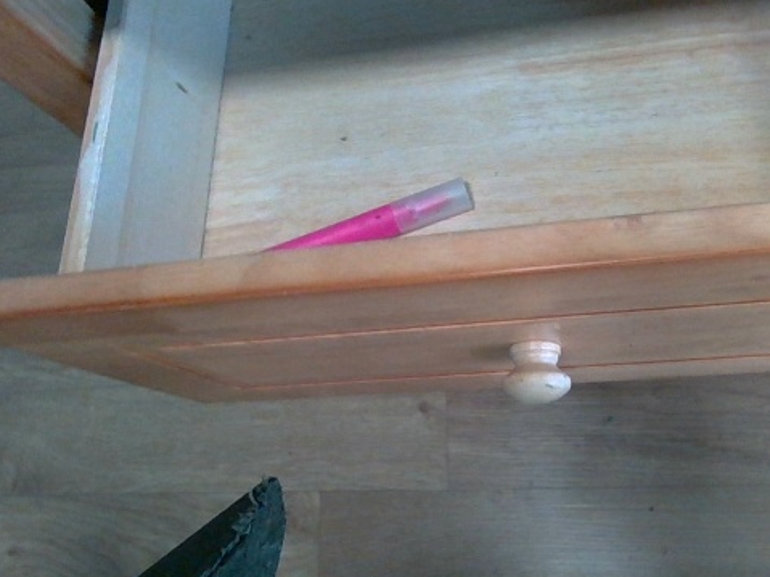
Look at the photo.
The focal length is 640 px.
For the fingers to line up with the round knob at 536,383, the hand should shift 1.1 centimetres right.
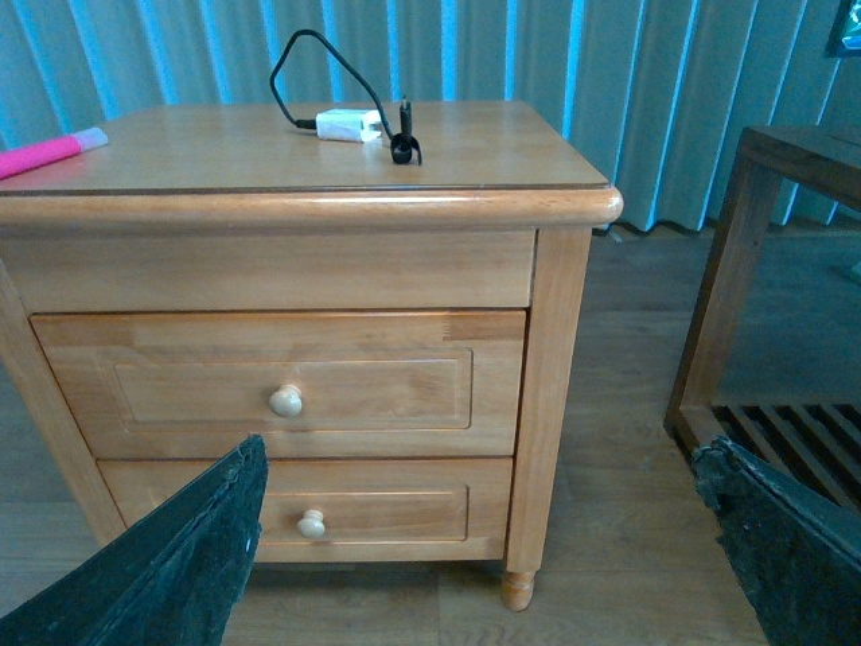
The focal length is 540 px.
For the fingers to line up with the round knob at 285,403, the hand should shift 12.2 centimetres left.
